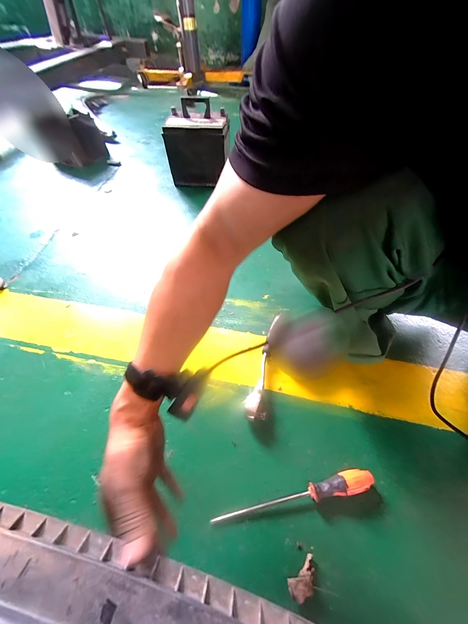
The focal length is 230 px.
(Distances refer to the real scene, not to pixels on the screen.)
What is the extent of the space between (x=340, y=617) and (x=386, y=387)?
36.4 cm

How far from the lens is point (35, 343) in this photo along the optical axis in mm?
556

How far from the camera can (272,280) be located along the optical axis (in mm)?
655

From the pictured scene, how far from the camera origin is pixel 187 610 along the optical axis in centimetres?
18.6

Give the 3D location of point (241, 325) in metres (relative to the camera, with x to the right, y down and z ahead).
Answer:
(0.020, 0.034, 0.580)

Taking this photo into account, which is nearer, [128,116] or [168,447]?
[168,447]

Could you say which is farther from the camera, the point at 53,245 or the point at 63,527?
the point at 53,245

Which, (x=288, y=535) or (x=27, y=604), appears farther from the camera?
(x=288, y=535)

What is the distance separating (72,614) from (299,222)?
1.224 ft

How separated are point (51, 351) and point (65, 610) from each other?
489 millimetres

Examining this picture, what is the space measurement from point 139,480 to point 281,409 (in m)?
0.312

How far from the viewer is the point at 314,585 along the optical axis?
12.93 inches

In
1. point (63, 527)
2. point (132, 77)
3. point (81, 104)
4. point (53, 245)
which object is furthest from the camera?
point (132, 77)

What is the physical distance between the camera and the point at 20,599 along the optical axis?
18.6cm

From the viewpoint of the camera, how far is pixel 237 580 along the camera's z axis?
331 millimetres

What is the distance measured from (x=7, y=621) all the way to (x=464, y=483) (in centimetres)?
62.7

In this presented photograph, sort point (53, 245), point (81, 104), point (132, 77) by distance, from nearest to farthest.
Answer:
point (53, 245)
point (81, 104)
point (132, 77)

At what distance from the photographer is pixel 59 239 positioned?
0.759 m

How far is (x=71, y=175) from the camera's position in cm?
100.1

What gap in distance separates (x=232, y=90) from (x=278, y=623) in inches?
90.60

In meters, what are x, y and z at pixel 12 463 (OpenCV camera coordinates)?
(-0.408, 0.280, 0.423)

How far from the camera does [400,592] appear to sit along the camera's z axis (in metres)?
0.331

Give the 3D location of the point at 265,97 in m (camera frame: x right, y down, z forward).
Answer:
(0.021, -0.144, 0.154)
